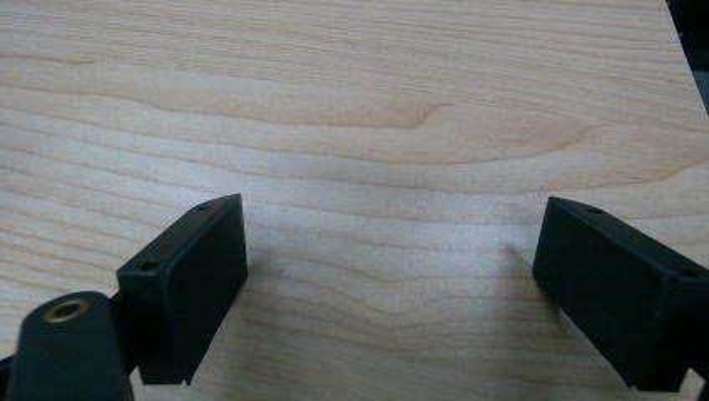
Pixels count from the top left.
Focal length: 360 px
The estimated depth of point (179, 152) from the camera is 5.2 inches.
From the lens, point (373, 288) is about 4.4 inches away.
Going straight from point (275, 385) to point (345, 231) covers 1.9 inches.
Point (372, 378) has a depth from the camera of 4.0 inches.
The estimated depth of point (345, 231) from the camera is 4.7 inches.
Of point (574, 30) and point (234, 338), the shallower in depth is point (234, 338).
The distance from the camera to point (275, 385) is 4.0 inches.
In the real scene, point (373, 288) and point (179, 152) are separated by 3.3 inches, point to point.
